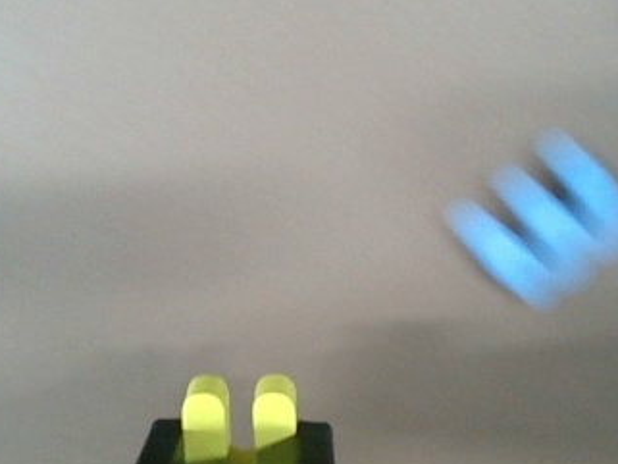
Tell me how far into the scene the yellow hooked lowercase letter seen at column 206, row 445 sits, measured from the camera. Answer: About 0.146 m from the camera.
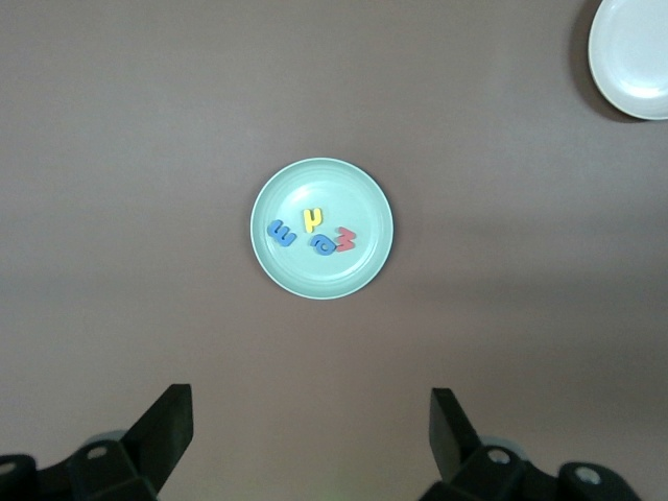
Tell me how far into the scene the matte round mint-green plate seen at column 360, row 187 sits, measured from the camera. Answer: About 0.572 m from the camera.
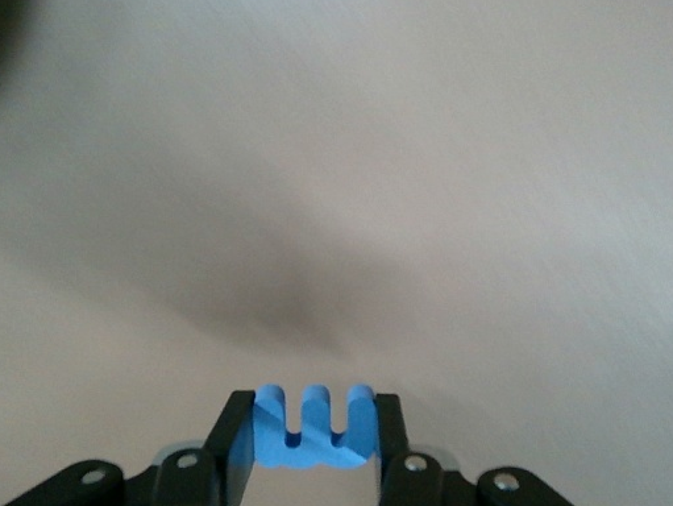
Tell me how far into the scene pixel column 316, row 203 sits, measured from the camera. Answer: About 0.197 m from the camera.
